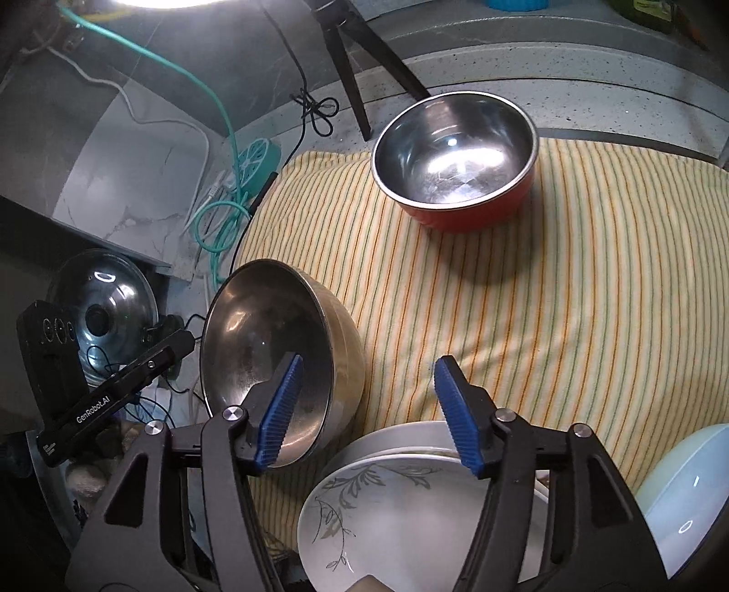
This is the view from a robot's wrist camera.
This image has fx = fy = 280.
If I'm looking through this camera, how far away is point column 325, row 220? Approximately 26.8 cm
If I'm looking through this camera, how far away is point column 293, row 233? Approximately 28.8 cm
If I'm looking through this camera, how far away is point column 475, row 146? Approximately 18.0 cm
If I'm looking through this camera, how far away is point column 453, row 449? Approximately 13.3 cm
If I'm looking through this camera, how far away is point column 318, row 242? Approximately 26.3 cm
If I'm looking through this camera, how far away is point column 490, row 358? Approximately 16.0 cm
